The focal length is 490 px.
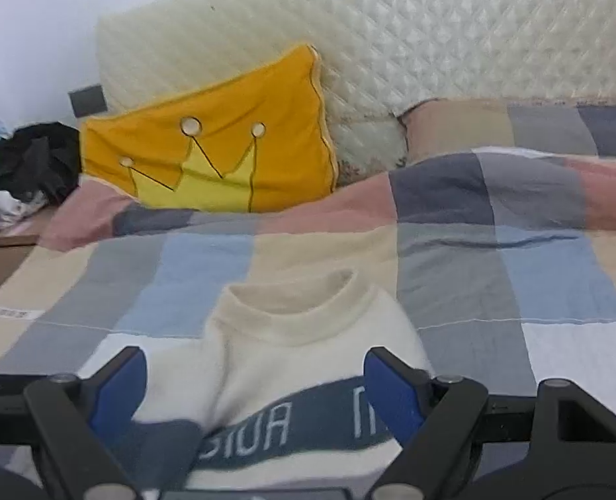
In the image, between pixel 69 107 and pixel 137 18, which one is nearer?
pixel 137 18

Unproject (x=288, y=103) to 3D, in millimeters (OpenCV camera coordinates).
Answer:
(-37, -306, 998)

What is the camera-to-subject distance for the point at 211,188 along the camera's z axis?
1015mm

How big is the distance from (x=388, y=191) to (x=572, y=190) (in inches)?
12.64

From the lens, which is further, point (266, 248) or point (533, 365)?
point (266, 248)

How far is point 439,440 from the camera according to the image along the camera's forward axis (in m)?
0.074

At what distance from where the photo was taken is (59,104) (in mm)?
1353

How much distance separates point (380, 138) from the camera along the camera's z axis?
1076mm

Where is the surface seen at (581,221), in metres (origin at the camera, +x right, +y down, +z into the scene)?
(0.443, -0.043, 0.705)

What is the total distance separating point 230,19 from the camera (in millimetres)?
1050

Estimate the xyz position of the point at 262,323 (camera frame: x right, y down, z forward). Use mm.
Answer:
(-57, 93, 619)

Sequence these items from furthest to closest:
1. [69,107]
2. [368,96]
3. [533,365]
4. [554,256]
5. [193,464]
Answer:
[69,107]
[368,96]
[554,256]
[533,365]
[193,464]

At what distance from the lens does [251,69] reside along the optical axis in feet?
3.555

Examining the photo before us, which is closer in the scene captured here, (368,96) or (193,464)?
(193,464)

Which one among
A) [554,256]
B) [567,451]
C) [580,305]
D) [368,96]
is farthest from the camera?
[368,96]

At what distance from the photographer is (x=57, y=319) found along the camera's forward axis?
0.726 meters

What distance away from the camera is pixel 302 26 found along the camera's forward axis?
1021mm

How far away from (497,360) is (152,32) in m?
1.072

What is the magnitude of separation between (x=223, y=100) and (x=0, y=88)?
0.906 metres

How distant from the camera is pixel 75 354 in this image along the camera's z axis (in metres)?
0.634

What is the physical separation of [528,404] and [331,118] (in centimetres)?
105.1

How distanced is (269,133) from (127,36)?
1.649 feet

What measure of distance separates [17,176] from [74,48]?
1.392 ft
